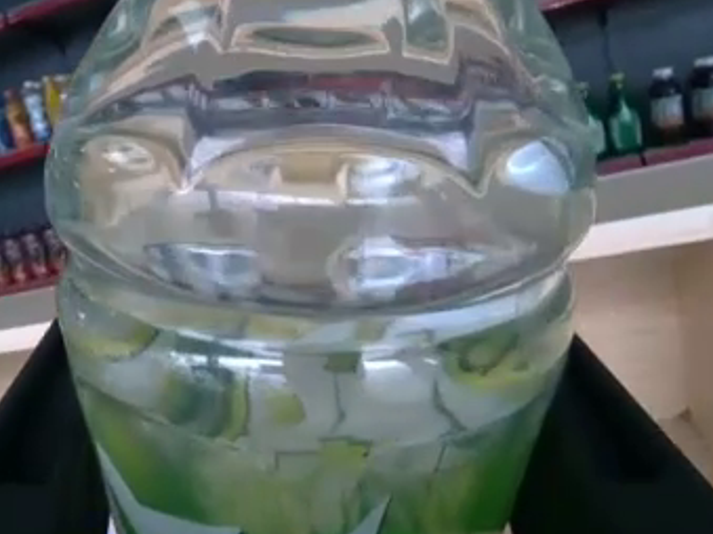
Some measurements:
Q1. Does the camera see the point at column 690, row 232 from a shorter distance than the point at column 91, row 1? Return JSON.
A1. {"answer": true}

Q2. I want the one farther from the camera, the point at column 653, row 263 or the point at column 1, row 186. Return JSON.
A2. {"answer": "point at column 1, row 186"}

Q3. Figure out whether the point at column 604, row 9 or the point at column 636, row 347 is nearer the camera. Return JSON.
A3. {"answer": "point at column 636, row 347"}

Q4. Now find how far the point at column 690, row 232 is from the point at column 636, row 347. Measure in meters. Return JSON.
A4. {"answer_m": 0.14}

